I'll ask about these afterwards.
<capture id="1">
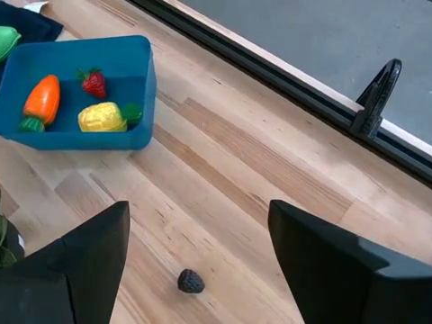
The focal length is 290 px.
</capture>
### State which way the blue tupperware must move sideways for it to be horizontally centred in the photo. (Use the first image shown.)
right

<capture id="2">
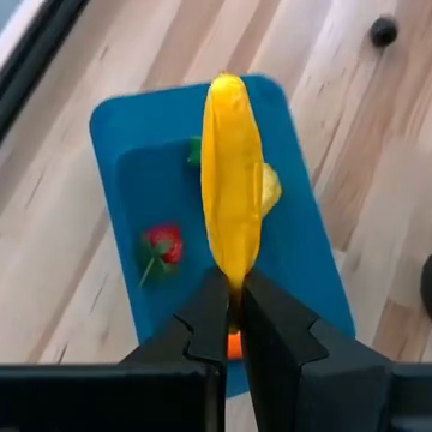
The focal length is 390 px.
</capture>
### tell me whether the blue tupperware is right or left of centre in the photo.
left

